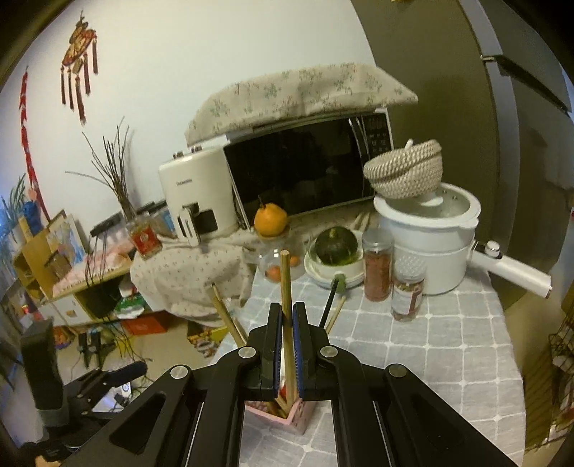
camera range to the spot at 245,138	0.48 metres
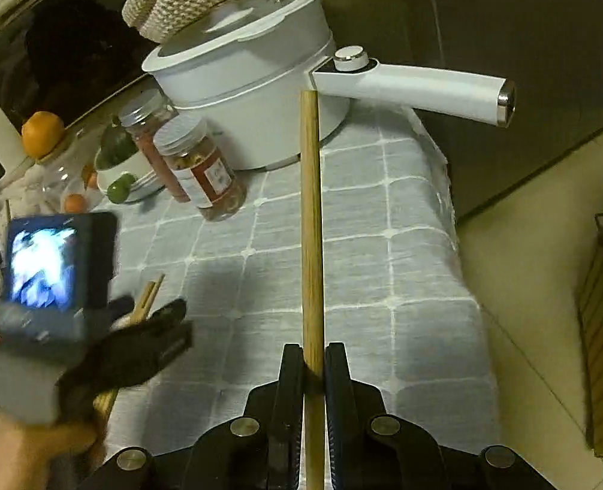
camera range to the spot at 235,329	0.32 metres
